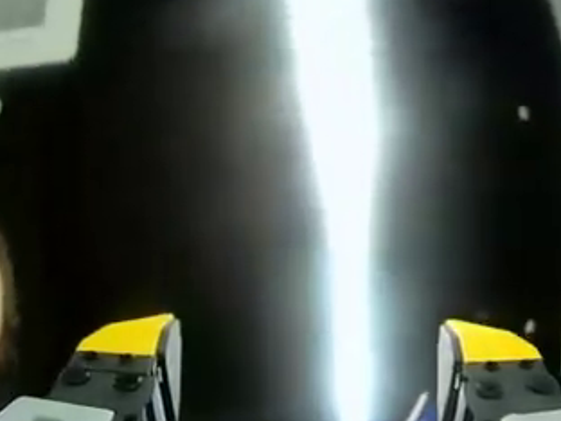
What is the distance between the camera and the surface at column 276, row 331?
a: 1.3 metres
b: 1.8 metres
b
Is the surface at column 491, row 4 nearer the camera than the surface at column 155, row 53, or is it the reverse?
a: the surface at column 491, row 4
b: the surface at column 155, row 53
b
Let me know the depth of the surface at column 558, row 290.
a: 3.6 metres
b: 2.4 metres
b
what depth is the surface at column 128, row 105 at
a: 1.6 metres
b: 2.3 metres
a
